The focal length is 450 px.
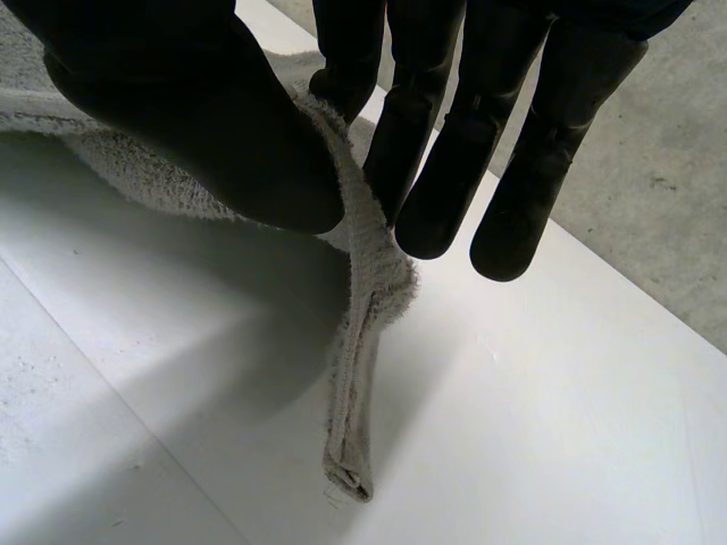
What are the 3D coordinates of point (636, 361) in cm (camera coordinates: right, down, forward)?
(23.3, 7.8, 37.4)

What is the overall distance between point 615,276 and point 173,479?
0.540 metres

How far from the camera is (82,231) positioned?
19.1 centimetres

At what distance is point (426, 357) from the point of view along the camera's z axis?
24.0 centimetres

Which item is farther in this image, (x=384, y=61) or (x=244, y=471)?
(x=384, y=61)

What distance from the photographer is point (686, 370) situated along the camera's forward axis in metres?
0.420

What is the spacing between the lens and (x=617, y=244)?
1.807 ft

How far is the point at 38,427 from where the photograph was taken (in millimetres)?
130

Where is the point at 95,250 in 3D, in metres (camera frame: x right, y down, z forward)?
(-0.111, -0.008, 0.187)

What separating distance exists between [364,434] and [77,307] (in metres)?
0.120

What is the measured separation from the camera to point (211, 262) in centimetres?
21.2

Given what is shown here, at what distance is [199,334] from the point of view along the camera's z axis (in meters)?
0.180

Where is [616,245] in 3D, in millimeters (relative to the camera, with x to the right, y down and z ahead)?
(319, -29, 552)

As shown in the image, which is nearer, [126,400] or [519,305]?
[126,400]

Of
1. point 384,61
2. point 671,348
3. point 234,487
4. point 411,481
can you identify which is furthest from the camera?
point 384,61

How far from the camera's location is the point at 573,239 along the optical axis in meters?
0.557

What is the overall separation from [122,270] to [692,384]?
1.532 ft

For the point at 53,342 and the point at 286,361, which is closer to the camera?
the point at 53,342

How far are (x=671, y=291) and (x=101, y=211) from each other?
600mm

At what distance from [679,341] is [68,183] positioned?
561 millimetres

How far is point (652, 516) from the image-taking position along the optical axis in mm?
238

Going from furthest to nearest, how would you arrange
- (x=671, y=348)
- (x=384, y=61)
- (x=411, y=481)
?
(x=384, y=61)
(x=671, y=348)
(x=411, y=481)

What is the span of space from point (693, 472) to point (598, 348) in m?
0.099
